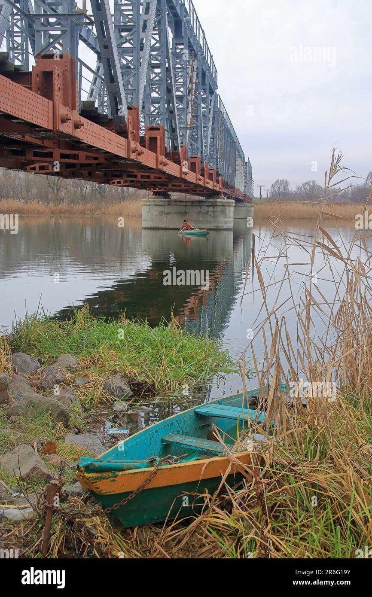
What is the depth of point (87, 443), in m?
5.418
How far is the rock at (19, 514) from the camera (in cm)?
378.5
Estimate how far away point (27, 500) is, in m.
3.943
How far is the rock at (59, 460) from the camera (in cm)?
476.6
